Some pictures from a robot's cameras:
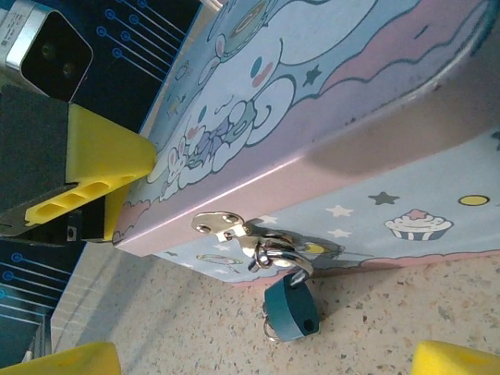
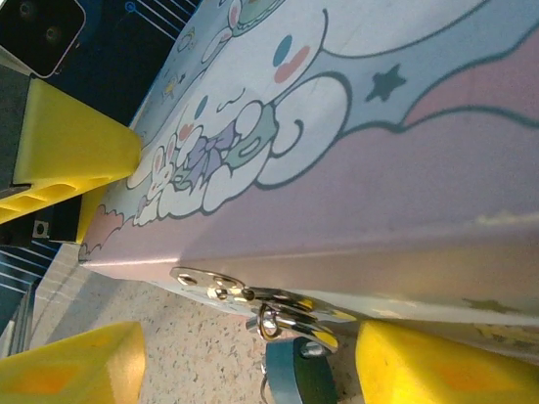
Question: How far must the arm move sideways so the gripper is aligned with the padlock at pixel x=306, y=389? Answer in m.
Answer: 0.016 m to the right

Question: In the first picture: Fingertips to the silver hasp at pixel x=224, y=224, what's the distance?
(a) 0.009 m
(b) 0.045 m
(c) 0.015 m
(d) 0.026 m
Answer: b

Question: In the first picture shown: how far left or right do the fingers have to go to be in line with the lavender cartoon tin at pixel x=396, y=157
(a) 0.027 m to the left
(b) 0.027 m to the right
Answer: b

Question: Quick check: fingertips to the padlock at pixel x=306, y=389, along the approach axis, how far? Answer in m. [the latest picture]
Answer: 0.005 m

